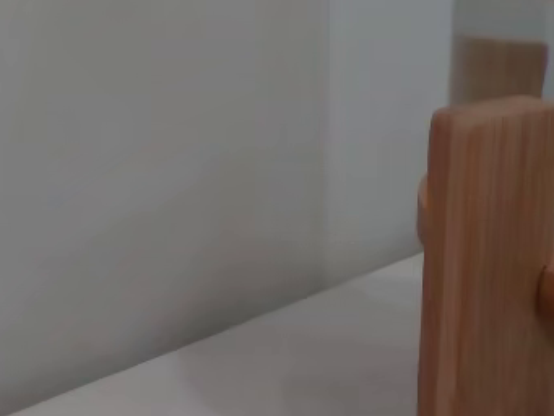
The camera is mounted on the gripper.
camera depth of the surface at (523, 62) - 0.24m.
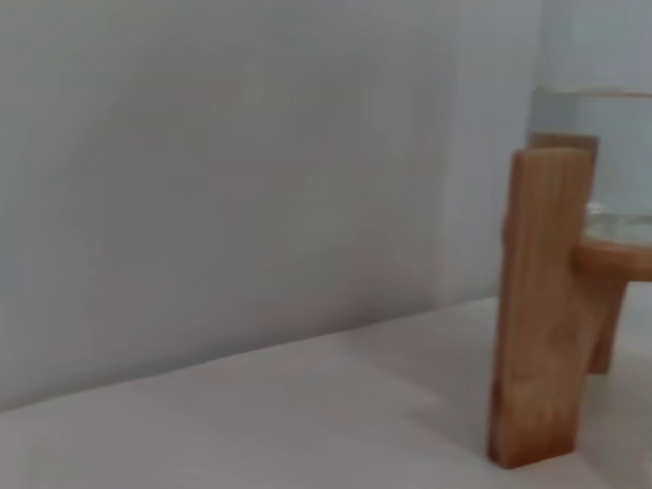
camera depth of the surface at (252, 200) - 0.48m.
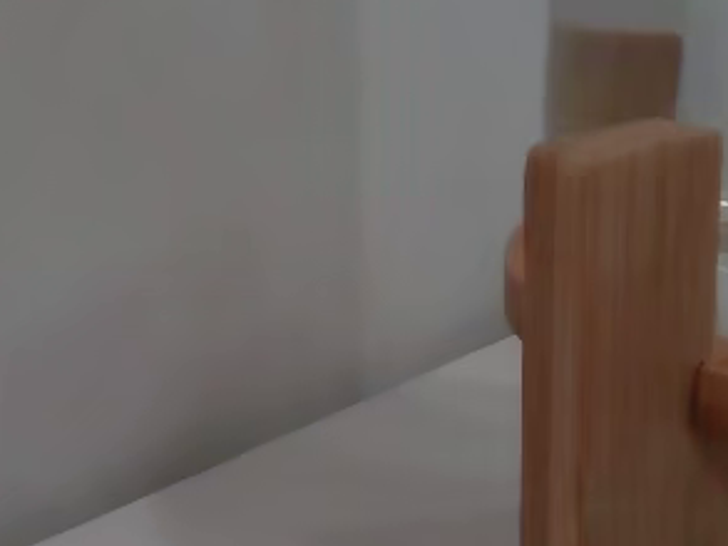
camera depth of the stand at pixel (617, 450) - 0.25m.
